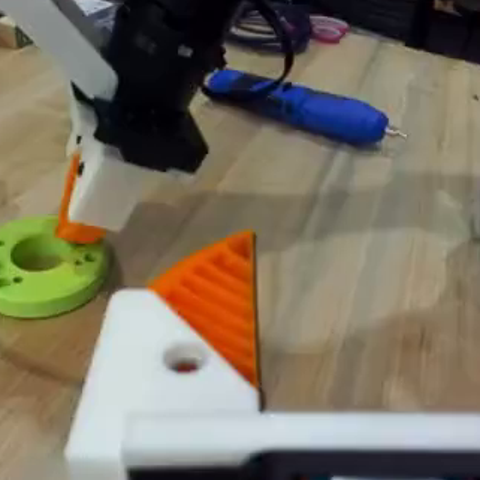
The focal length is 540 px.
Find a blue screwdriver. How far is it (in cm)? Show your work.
Pixel: (326, 114)
Edges: (302, 127), (311, 89)
Size in the image = sqrt((311 - 302)^2 + (127 - 89)^2) = 39 px
Actual size: about 4.2 cm
Depth = focal length * actual size / size in the image = 540 * 4.2 / 39 = 58.2 cm
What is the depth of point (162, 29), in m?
0.280
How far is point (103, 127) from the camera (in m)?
0.286
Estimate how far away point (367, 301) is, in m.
0.408
